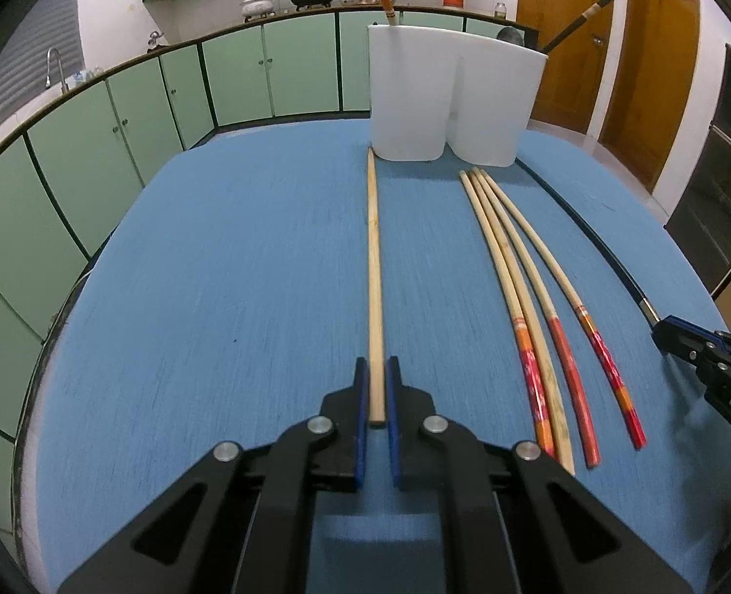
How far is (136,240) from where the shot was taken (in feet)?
0.655

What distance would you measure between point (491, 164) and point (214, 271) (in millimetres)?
251

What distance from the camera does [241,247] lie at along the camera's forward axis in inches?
7.17

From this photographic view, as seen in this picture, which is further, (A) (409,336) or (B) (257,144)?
(B) (257,144)

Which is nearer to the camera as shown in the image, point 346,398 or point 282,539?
point 282,539

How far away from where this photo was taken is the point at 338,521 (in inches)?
3.48

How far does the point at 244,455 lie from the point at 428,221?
0.171 meters

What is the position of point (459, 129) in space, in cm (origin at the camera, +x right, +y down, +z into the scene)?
(8.3, -15.0, 23.0)

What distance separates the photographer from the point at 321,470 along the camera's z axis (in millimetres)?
66

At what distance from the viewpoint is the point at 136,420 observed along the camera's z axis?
0.109 meters

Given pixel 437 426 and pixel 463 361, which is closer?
pixel 437 426

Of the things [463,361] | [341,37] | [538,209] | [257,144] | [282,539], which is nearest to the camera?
[282,539]

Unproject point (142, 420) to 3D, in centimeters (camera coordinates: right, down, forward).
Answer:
(-11.2, 6.1, 11.0)

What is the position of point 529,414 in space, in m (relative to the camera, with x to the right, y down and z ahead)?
(0.071, 0.051, 0.109)

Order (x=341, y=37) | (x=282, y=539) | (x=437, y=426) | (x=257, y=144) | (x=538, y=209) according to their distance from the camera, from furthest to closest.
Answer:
(x=341, y=37), (x=257, y=144), (x=538, y=209), (x=437, y=426), (x=282, y=539)

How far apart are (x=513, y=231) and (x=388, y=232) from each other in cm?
8.3

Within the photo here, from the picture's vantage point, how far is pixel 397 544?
0.081 meters

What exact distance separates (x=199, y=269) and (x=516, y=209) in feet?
0.732

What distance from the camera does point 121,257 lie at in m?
0.188

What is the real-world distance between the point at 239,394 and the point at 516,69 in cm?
28.9

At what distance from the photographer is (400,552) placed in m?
0.079

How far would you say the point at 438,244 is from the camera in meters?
0.177

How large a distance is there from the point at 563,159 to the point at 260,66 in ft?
6.441
